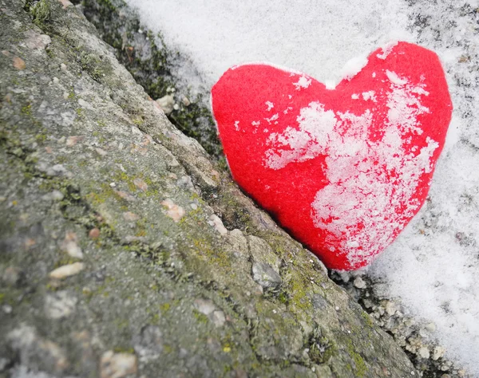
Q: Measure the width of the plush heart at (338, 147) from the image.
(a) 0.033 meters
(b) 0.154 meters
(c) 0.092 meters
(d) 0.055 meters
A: (c) 0.092 meters
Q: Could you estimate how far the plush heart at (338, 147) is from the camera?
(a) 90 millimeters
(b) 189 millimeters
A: (b) 189 millimeters
